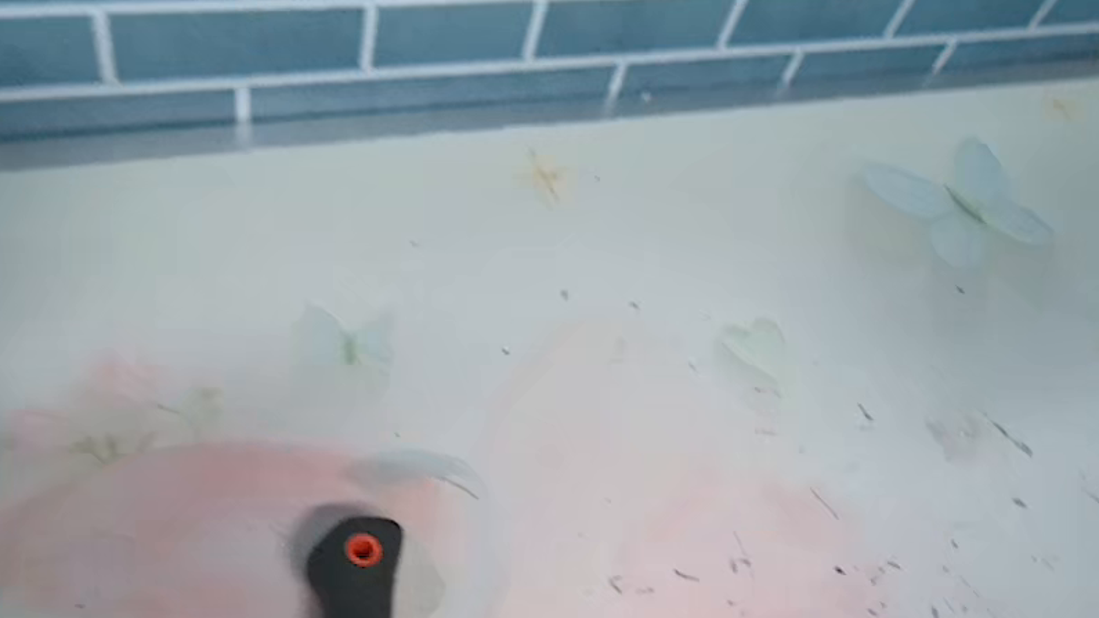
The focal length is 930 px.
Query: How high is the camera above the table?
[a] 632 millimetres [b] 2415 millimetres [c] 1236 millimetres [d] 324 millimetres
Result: [d]
